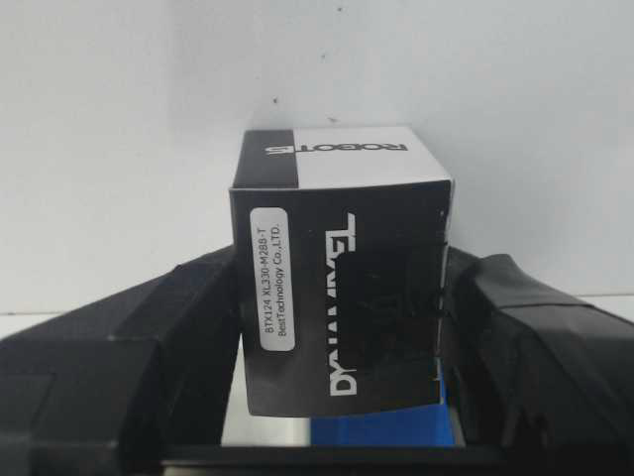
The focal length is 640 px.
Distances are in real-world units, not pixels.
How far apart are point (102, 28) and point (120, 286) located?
0.077 metres

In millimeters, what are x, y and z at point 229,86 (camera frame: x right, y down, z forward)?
(-23, -45, 180)

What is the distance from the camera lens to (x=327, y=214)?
0.134 meters

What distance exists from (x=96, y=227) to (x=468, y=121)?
4.53 inches

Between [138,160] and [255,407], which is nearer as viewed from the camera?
[255,407]

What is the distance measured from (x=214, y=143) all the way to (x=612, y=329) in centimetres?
12.4

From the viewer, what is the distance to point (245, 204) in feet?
0.434

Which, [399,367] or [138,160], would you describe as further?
[138,160]

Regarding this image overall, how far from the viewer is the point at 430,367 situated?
0.498ft

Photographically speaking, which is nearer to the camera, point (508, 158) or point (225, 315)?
point (225, 315)

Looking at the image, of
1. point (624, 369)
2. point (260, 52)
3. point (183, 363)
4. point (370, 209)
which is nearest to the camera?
point (624, 369)

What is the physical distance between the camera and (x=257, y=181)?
13.4cm

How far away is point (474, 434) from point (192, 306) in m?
0.055

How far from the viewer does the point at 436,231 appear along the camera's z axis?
5.46 inches

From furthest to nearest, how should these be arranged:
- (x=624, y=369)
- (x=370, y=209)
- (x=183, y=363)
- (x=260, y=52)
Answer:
(x=260, y=52), (x=370, y=209), (x=183, y=363), (x=624, y=369)

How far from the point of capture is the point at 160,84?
7.04 inches

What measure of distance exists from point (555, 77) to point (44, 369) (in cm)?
15.9

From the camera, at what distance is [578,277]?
21.1 centimetres

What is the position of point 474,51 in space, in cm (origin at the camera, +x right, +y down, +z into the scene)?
(4.5, -5.5, 18.0)

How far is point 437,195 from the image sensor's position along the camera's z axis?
13.5 centimetres

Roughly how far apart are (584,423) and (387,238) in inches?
2.62

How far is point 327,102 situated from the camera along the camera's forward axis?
18.3cm

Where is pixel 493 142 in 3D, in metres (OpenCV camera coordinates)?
(0.053, -0.031, 0.190)
